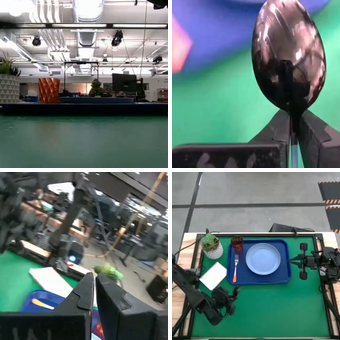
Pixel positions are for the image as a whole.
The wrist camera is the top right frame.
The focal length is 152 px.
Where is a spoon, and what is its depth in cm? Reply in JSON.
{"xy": [288, 56], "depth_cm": 8.1}
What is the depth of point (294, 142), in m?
0.095
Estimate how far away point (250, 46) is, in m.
0.257
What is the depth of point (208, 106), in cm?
20.4
